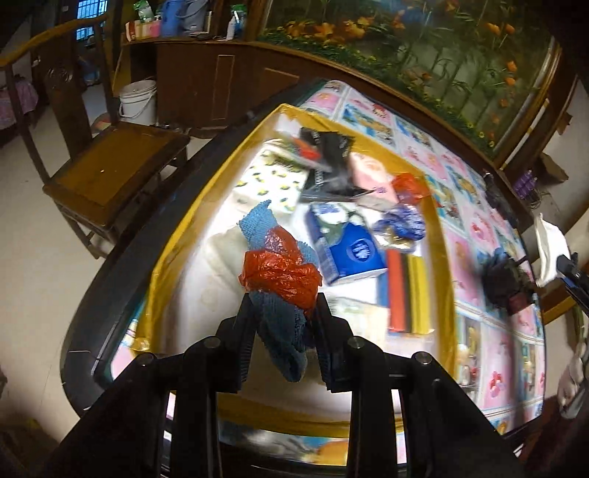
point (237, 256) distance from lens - 17 cm
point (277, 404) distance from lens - 12 cm
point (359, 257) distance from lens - 17 cm
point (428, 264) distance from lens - 21 cm
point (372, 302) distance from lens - 18 cm
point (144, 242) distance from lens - 17 cm
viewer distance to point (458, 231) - 30 cm
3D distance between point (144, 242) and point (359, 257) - 18 cm
